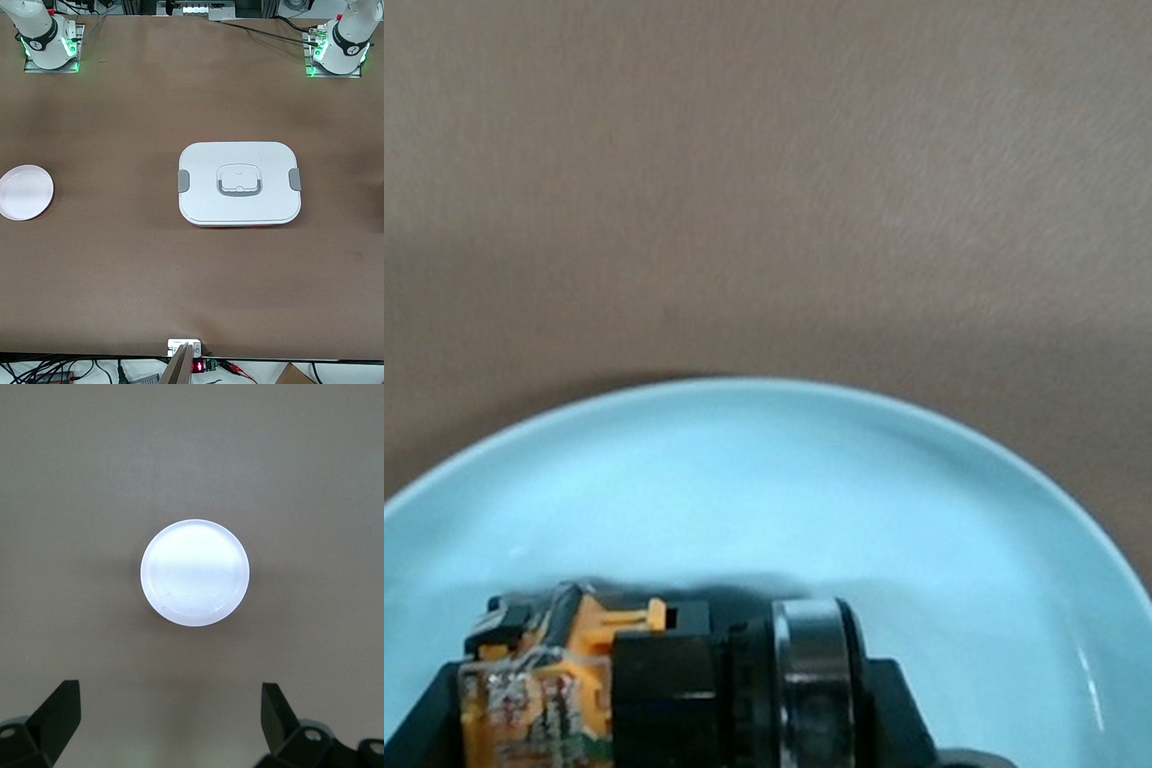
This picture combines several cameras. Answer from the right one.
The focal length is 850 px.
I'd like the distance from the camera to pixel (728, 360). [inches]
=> 6.2 inches
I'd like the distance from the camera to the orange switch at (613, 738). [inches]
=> 5.1 inches
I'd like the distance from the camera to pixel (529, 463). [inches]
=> 5.9 inches
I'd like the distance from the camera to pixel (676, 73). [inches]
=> 5.8 inches
